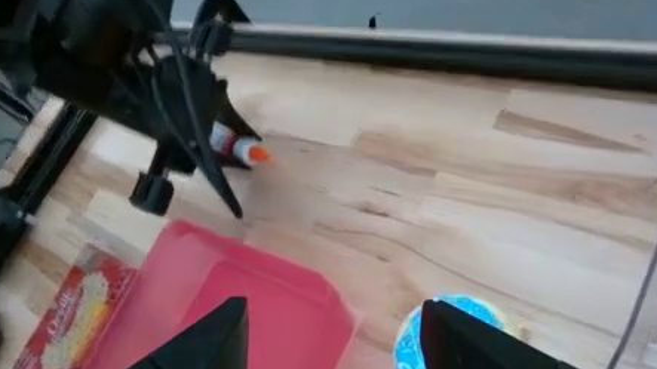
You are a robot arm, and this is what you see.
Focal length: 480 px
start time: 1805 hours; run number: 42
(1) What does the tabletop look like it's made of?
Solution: It looks like it's made of light wood pieces joined together.
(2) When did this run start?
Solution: It started at 1805 hours.
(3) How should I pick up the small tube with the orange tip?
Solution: Gently by its body, without squeezing hard
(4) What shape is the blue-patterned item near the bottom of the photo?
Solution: Round
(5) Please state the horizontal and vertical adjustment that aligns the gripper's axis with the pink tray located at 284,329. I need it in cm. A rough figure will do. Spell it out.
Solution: two centimetres left / sixteen centimetres down
